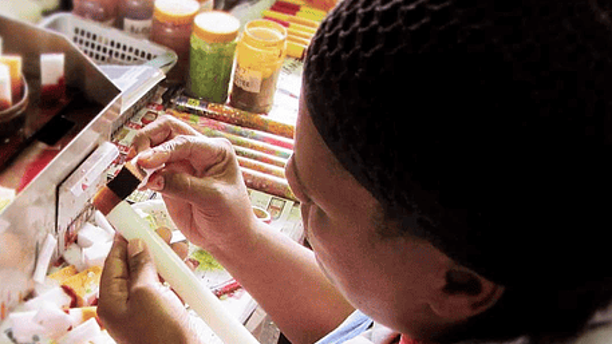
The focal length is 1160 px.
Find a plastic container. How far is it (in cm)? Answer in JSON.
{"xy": [109, 43], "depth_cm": 159.1}
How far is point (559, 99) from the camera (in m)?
0.852
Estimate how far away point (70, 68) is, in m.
1.321
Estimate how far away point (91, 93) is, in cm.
132.5
